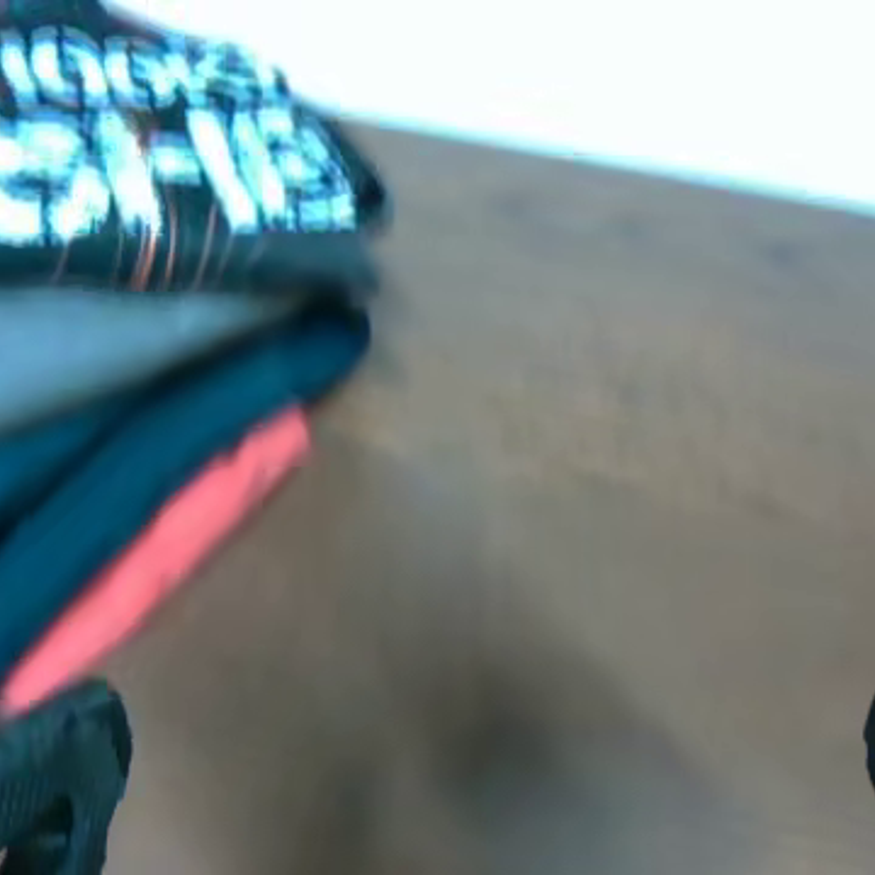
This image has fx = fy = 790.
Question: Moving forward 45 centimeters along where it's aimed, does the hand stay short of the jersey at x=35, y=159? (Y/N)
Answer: N.

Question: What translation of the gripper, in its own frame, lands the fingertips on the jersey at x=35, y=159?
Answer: 0.15 meters to the left; 0.04 meters up; 0.19 meters forward.

